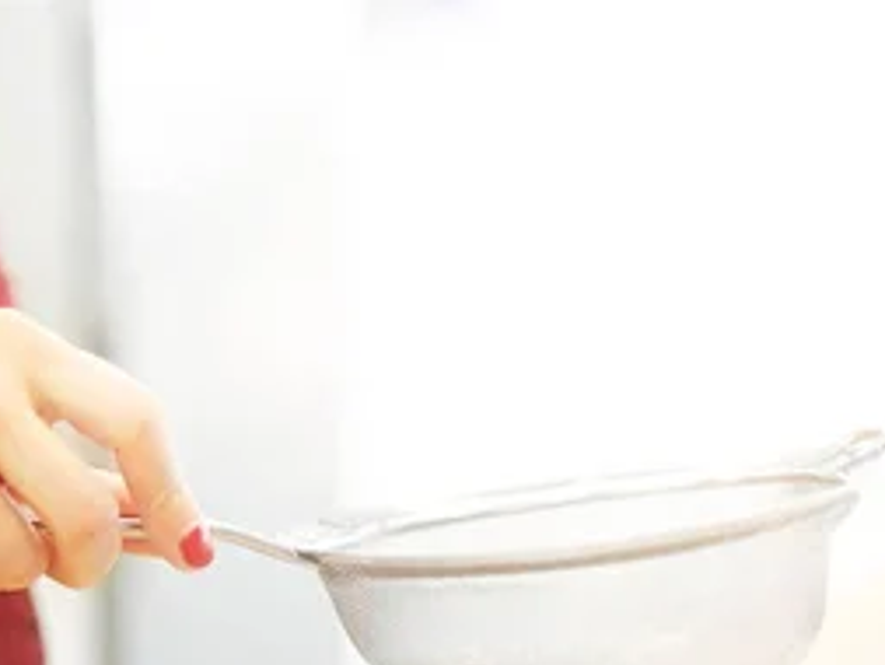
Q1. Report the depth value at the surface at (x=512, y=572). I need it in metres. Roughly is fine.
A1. Maybe 0.86 metres.

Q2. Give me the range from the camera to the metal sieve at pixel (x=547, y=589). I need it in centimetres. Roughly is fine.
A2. Looks like 86 centimetres.

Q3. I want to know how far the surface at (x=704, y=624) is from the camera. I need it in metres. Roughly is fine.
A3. 0.87 metres or so.

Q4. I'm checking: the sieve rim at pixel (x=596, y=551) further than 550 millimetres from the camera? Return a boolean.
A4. True

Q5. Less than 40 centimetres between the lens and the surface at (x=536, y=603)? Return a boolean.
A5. False

